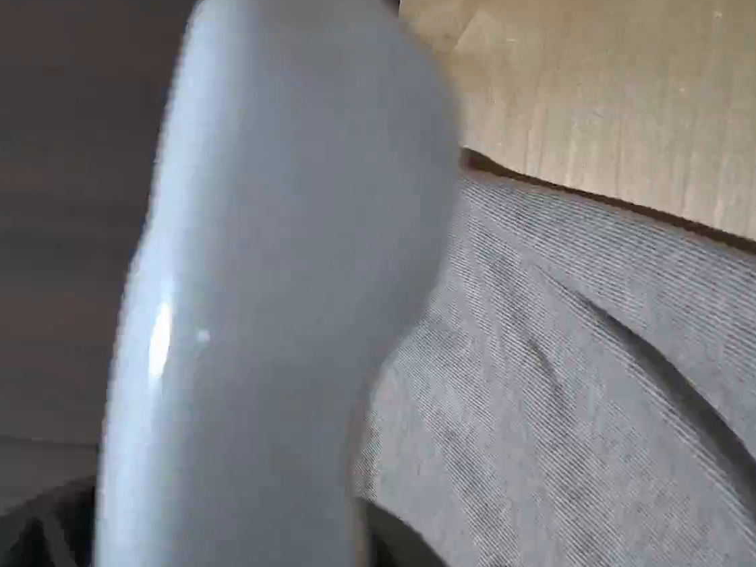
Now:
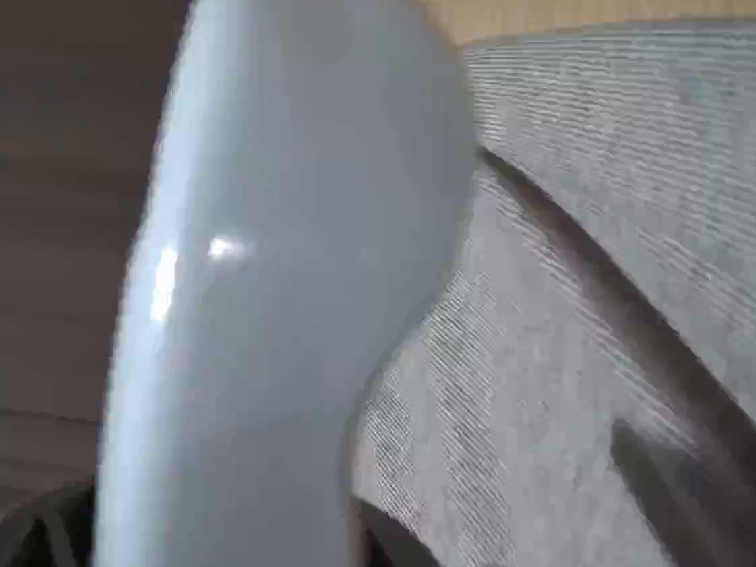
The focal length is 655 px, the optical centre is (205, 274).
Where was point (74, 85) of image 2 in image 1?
[76, 118]
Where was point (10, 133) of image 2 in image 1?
[12, 167]
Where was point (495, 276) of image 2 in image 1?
[616, 459]
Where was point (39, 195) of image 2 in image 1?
[44, 228]
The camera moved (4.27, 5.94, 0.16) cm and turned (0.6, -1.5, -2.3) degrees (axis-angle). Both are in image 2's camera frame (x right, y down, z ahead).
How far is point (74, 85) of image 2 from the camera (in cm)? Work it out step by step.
Same point in image 1: (76, 118)
Lens distortion: small
Corrected for the turn = (76, 118) rotated by (-0.6, 1.5, 2.3) degrees = (100, 121)
Parallax in y = 121 - 85 = 36 px
Pixels from centre = 121 - 274 = -153 px
Depth = (focal length * move down - pixels from centre * move ahead) / parallax = (655 * 5.94 - (-153) * 0.16) / 36 = (3890.7 - (-24.48)) / 36 = 3915.18 / 36 = 108.8 cm
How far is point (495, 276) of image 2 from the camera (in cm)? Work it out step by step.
Same point in image 1: (616, 459)
Lens distortion: too large to triangulate
Estimated depth ≈ 17.1 cm
